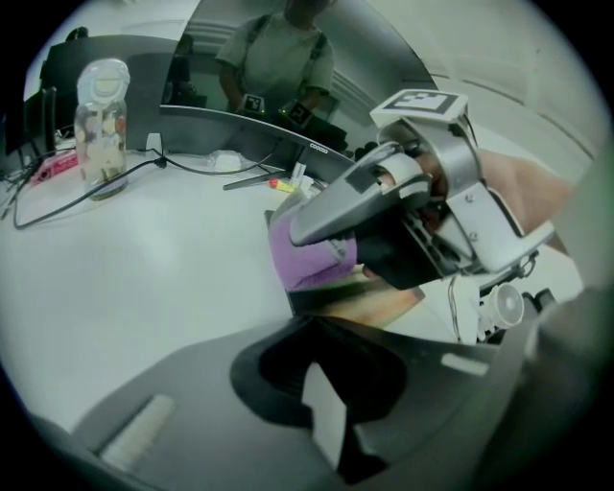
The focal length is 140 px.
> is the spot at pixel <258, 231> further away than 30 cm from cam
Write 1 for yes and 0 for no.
0
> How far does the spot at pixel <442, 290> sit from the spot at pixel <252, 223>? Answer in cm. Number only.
42.8
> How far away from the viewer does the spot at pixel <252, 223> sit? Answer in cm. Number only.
18.2
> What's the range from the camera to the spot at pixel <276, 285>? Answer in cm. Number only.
12.9
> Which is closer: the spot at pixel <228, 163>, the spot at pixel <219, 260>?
spot at pixel <219, 260>
